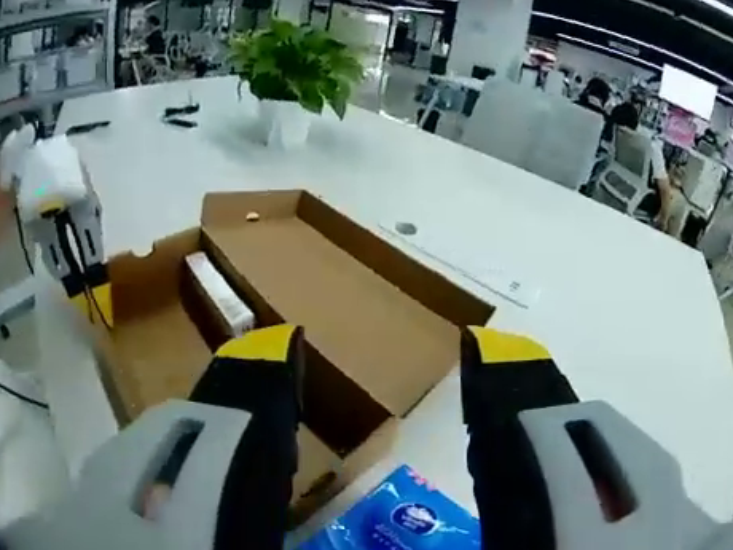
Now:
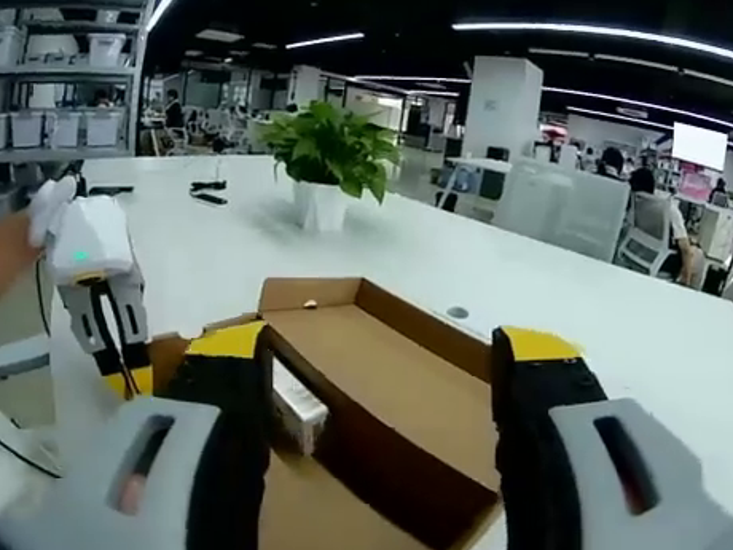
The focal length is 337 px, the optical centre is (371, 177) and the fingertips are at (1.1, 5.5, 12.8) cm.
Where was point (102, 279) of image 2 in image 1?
[62, 210]
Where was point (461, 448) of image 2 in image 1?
[375, 363]
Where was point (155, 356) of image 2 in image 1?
[113, 274]
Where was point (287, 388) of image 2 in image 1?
[220, 297]
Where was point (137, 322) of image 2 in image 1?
[94, 244]
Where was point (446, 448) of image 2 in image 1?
[353, 360]
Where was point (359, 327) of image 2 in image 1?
[298, 238]
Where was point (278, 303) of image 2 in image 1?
[218, 216]
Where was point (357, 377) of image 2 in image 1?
[285, 288]
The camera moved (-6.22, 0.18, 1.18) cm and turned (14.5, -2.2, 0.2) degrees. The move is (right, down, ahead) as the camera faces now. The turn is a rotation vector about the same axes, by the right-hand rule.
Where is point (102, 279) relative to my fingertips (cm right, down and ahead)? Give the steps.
In image 1: (62, 210)
Lens distortion: too large to triangulate
Estimated depth ≈ 19.9 cm
Right of the camera ≈ -22.0 cm
Down from the camera ≈ 8.3 cm
Offset = (right, down, depth) - fingertips = (-22.0, 8.3, 19.9) - (1.1, 5.5, 12.8) = (-23.1, 2.8, 7.1) cm
Is that point where the fingertips would close? no
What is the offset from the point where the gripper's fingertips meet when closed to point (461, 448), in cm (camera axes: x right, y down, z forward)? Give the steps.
In image 1: (375, 363)
Lens distortion: too large to triangulate
Estimated depth ≈ 18.0 cm
Right of the camera ≈ 6.5 cm
Down from the camera ≈ 19.9 cm
Offset = (right, down, depth) - fingertips = (6.5, 19.9, 18.0) - (1.1, 5.5, 12.8) = (5.4, 14.4, 5.2) cm
Is that point where the fingertips would close? no
